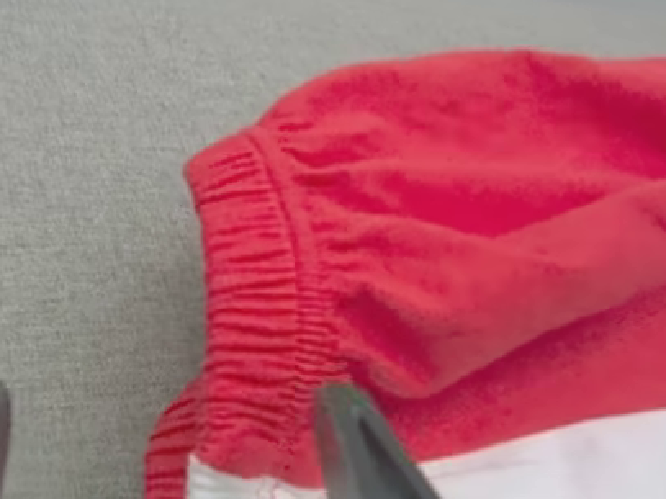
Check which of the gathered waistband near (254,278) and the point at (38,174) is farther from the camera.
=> The point at (38,174) is further.
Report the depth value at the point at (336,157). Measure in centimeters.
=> The depth is 17.0 cm.
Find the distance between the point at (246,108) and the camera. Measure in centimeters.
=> I'd say 27.6 cm.
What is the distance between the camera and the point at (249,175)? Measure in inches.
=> Approximately 6.1 in.
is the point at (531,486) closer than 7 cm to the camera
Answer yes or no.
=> No.
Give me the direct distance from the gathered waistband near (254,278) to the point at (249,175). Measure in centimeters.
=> Roughly 2.6 cm.
